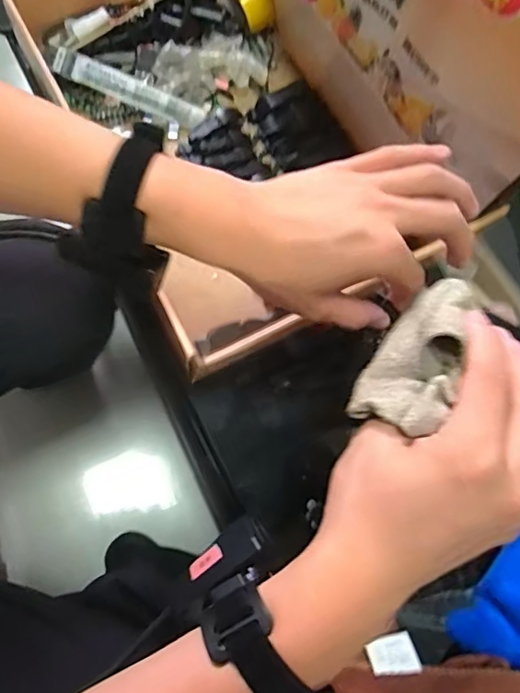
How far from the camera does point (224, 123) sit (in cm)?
54.8

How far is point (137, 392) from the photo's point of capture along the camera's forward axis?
0.94 metres

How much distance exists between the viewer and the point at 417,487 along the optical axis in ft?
0.82

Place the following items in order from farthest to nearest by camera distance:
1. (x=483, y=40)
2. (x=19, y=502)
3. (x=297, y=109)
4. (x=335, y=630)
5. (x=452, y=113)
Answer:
(x=19, y=502) > (x=297, y=109) > (x=452, y=113) > (x=483, y=40) > (x=335, y=630)

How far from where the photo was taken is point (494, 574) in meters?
0.46

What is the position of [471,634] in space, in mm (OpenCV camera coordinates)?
(153, 221, 439)

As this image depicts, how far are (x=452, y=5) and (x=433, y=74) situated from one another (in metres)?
0.05

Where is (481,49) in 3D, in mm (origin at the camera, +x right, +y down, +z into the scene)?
(138, -196, 381)

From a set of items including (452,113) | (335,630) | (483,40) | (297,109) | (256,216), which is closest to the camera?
(335,630)

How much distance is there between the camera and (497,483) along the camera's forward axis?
24.3 cm

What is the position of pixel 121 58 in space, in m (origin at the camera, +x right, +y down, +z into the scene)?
(-0.155, -0.310, 0.549)

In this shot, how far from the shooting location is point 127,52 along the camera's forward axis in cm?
55.2

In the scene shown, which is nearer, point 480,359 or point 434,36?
point 480,359

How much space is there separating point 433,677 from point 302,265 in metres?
0.31

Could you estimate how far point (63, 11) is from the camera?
0.52 metres

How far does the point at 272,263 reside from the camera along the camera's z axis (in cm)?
30.3

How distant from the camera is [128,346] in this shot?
92.6 centimetres

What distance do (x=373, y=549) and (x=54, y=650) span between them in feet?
0.84

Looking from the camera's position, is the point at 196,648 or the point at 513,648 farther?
the point at 513,648

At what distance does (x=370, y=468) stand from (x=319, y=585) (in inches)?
2.42

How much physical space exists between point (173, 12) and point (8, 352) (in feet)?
1.31

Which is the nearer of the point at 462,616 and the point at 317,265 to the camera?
the point at 317,265

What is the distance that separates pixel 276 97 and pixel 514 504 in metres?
0.48
